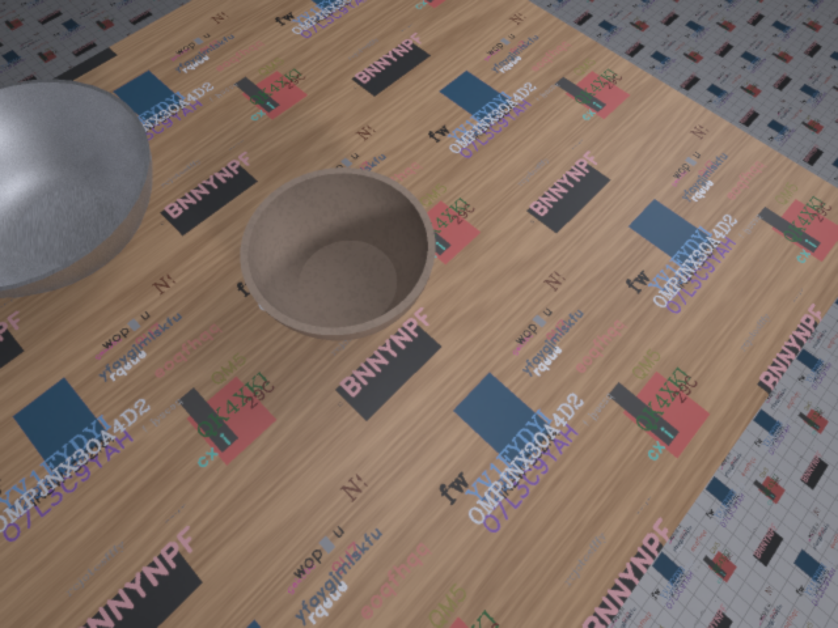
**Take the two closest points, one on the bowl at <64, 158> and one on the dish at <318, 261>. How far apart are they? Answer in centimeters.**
7

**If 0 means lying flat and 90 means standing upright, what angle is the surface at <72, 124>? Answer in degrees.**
56

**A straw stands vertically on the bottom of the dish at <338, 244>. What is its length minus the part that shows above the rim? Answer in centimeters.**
5

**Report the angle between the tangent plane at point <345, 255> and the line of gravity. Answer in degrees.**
90

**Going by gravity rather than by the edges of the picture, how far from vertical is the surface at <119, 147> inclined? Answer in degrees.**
38

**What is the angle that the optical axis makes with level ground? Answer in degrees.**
66

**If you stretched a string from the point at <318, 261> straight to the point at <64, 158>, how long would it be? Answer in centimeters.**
22

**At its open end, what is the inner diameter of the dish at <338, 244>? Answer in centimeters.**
11

